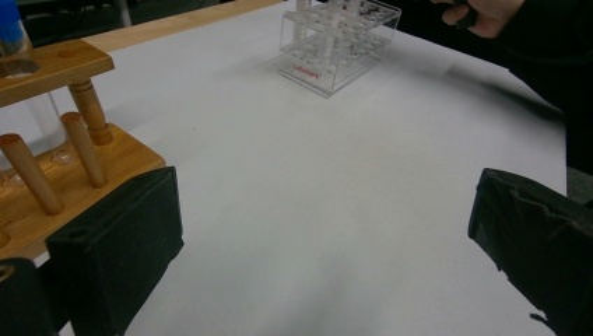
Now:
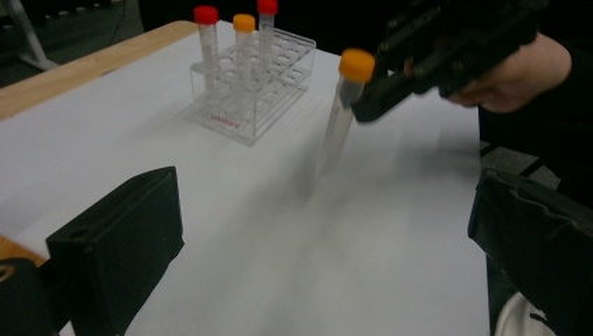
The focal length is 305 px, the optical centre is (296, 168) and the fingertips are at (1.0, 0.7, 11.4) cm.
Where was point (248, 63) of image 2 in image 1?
[337, 17]
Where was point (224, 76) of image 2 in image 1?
[313, 26]
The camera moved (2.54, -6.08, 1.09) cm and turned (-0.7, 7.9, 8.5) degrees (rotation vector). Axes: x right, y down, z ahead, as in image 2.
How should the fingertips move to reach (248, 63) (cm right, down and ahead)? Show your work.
Same point in image 1: (337, 17)
Lens distortion: small
With the camera's turn undone = (337, 17) rotated by (0.7, -7.9, -8.5) degrees = (272, 12)
Parallax in y = 12 - 63 = -51 px
Pixels from centre = 12 - 168 = -156 px
Depth = (focal length × move down - pixels from centre × move ahead) / parallax = (305 × (-6.08) - (-156) × 1.09) / (-51) = (-1854.4 - (-170.04)) / (-51) = -1684.36 / (-51) = 33.0 cm
Right of the camera = (x - centre x) × depth / focal length = (248 - 296) × 33.0 / 305 = -5.2 cm
Down from the camera = (y - centre y) × depth / focal length = (63 - 168) × 33.0 / 305 = -11.4 cm
From the fingertips = (right, down, depth) - fingertips = (-5.2, -11.4, 33.0) - (1.0, 0.7, 11.4) = (-6.2, -12.1, 21.6) cm
Would closing now pinch that exact spot? no
